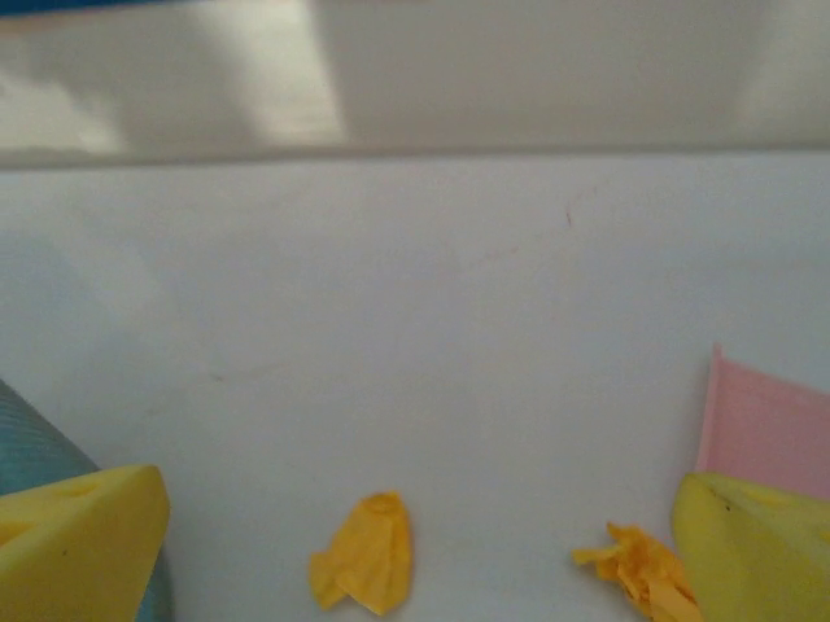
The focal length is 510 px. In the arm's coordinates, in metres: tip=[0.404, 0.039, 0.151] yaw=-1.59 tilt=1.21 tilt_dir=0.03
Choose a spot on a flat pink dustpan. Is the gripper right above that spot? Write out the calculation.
Flat pink dustpan: at (767, 423)
Going straight down, the gripper lands: below the picture
Offset right in the picture: about 0.146 m
Offset up in the picture: about 0.084 m
Picture right, in the arm's axes = (cos(yaw), sin(yaw)) = (cos(-1.59), sin(-1.59)) = (-0.019, -1.000)
Picture up, in the arm's axes = (-sin(yaw), cos(yaw)) = (1.000, -0.019)
Move = offset right * picture right + offset up * picture up = 0.146 * (-0.019, -1.000) + 0.084 * (1.000, -0.019) = (0.081, -0.148) m
Target = tip + move = (0.404, 0.039) + (0.081, -0.148) = (0.485, -0.109) m
Length of the move = sqrt(0.081^2 + (-0.148)^2) = 0.169 m
Lined up (within 0.02 m)? 0.169 >= 0.02, so no
